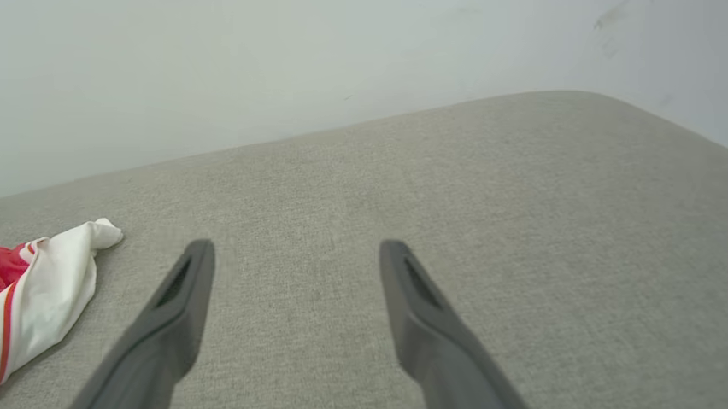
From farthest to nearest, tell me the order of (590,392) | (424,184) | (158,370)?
(424,184) → (590,392) → (158,370)

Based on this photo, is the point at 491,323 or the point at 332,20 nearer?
the point at 491,323

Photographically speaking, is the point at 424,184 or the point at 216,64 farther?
the point at 216,64

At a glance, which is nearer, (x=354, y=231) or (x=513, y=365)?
(x=513, y=365)

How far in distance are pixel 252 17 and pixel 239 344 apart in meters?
0.465

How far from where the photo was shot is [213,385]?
192 mm

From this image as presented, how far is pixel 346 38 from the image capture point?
0.575m

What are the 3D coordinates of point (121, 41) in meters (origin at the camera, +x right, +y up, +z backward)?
(-0.321, 0.220, -0.524)

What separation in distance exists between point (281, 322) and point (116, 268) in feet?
0.460

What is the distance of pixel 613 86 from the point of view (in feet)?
2.223

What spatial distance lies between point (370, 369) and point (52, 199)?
0.387 meters

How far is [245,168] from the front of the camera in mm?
388

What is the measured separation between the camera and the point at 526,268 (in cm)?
24.7

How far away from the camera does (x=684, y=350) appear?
0.203 meters

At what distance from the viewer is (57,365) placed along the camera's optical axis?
0.673 ft

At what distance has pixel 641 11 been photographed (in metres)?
0.636

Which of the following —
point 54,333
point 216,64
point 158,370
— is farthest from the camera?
point 216,64

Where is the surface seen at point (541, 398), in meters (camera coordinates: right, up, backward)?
(0.075, -0.083, -0.187)

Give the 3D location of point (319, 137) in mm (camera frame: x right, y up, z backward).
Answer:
(-47, 71, -448)

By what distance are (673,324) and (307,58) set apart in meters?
0.496

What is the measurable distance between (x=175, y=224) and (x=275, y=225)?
0.086 meters

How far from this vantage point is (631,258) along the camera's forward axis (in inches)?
9.87

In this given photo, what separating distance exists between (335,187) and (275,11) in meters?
0.328
